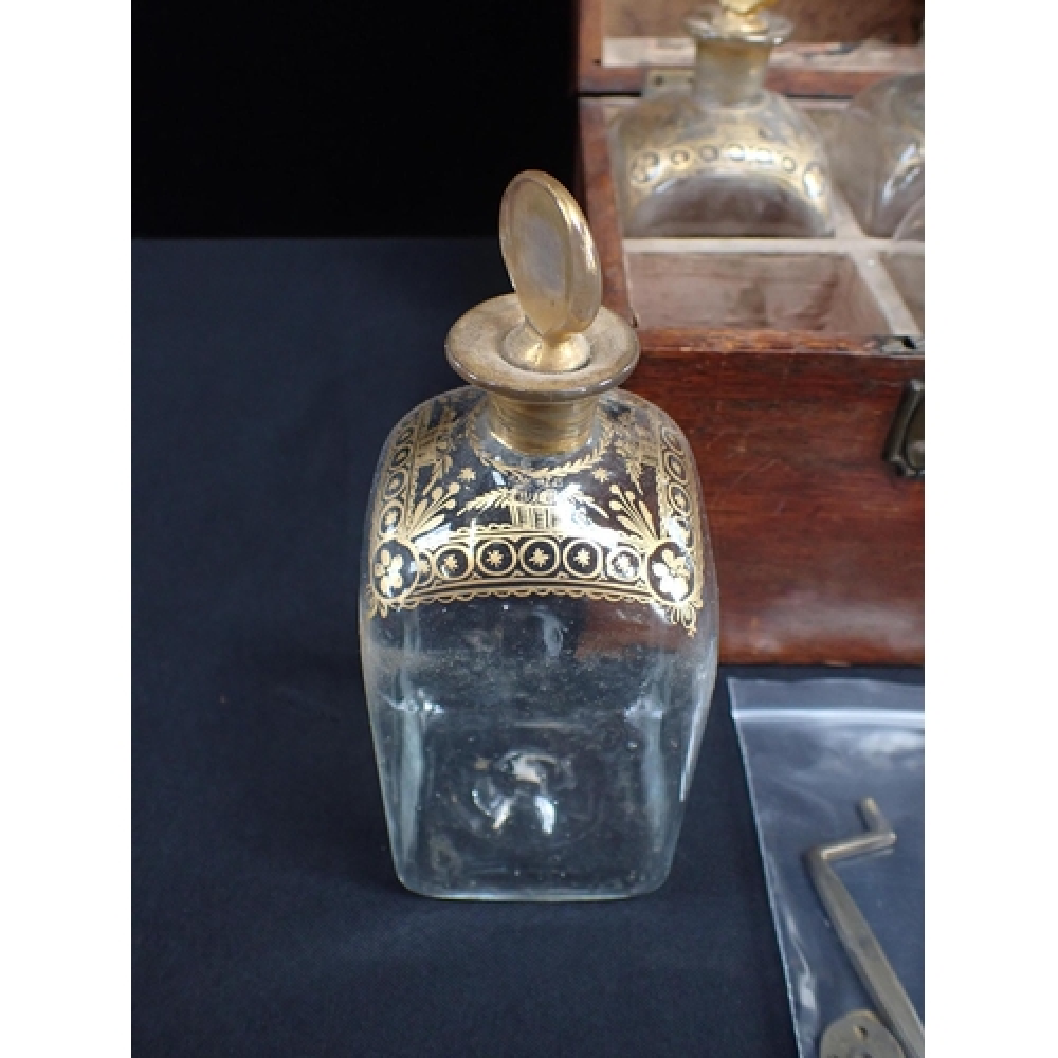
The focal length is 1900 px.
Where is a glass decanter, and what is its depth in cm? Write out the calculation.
Position in the image: (538, 597)
Endpoints: (532, 896), (544, 178)
Apparent size = sqrt((544 - 532)^2 + (896 - 178)^2) = 718 px
Physical size ≈ 20.4 cm
Distance from the camera = focal length * physical size / apparent size = 1900 * 20.4 / 718 = 54.0 cm
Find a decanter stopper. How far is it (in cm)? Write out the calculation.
Position in the image: (544, 324)
Endpoints: (542, 453), (544, 174)
Apparent size = sqrt((544 - 542)^2 + (453 - 174)^2) = 279 px
Physical size ≈ 7.3 cm
Distance from the camera = focal length * physical size / apparent size = 1900 * 7.3 / 279 = 49.7 cm
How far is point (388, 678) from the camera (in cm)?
55.5
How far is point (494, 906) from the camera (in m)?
0.617
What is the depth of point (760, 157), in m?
0.738
